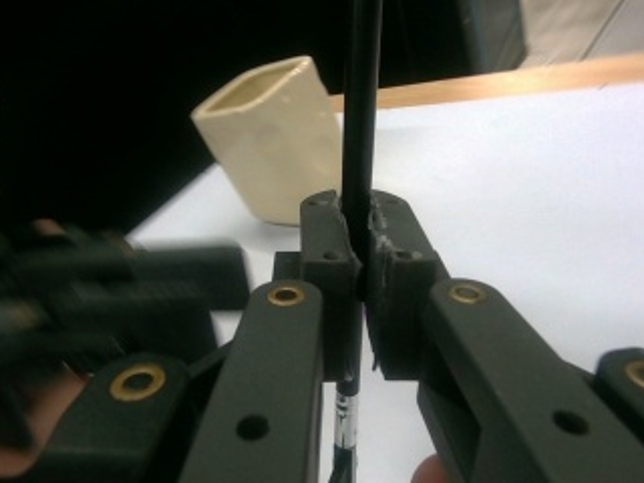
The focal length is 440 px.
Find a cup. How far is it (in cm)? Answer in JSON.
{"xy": [264, 121], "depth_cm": 29.5}
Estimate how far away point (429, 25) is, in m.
1.362
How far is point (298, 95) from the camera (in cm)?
30.6
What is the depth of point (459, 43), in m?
1.433
